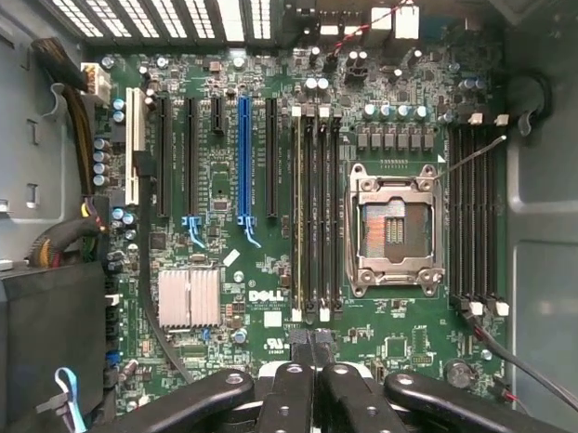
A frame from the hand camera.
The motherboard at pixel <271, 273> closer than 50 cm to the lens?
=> Yes.
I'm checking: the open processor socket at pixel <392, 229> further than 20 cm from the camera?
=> Yes.
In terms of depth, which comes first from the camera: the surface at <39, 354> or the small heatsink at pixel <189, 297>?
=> surface at <39, 354>
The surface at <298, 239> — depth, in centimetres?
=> 27.7
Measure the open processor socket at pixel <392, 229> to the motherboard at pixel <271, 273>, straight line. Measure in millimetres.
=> 100
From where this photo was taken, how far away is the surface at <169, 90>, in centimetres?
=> 28.3
